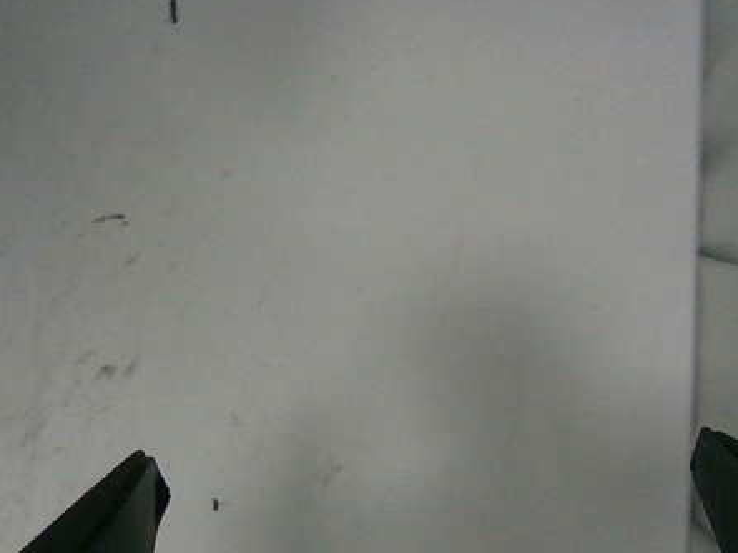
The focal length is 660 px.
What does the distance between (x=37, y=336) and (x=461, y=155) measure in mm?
161

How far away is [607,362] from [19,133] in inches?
9.57

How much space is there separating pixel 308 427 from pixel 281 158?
0.095m

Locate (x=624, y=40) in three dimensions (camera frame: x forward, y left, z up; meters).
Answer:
(0.286, -0.107, 0.099)

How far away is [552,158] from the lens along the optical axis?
10.77 inches

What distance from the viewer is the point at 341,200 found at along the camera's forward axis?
23.6 cm

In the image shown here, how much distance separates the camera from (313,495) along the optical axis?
236mm

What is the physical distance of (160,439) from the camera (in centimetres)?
21.2

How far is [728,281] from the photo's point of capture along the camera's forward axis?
287mm

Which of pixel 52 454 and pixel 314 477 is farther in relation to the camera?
pixel 314 477

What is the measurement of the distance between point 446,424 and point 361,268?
0.235 feet

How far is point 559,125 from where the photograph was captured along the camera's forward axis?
27.4cm

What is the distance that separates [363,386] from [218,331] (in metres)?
0.058

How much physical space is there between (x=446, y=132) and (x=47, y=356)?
15.9cm

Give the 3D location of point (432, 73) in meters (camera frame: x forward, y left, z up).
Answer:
(0.249, -0.023, 0.075)

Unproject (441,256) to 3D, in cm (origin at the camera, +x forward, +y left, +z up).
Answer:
(25.4, -2.7, 0.7)

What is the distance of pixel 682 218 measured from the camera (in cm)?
30.5

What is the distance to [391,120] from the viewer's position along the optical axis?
243 mm

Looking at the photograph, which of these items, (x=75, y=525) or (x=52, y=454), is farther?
(x=52, y=454)

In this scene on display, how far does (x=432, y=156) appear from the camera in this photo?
0.821 ft

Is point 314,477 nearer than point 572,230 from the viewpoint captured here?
Yes

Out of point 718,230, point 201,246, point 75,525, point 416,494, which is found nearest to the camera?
point 75,525

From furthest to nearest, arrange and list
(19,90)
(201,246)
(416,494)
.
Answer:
(416,494), (201,246), (19,90)
